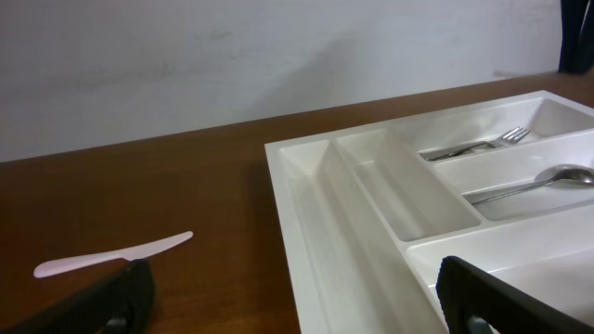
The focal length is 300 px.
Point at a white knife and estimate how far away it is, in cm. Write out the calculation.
Position in the image: (54, 267)
Endpoints: (33, 273), (185, 240)
Apparent size = sqrt((185 - 33)^2 + (273 - 240)^2) = 156 px
Actual size: about 16.9 cm
Distance from the camera = focal length * actual size / apparent size = 300 * 16.9 / 156 = 32.5 cm
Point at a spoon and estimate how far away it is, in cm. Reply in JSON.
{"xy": [576, 174], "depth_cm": 34.7}
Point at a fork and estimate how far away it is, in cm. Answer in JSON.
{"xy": [518, 133], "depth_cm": 45.5}
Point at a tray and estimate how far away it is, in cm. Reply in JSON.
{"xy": [378, 214], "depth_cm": 28.0}
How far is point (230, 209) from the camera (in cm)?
39.3
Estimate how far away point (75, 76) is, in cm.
54.2
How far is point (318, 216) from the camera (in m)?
0.362
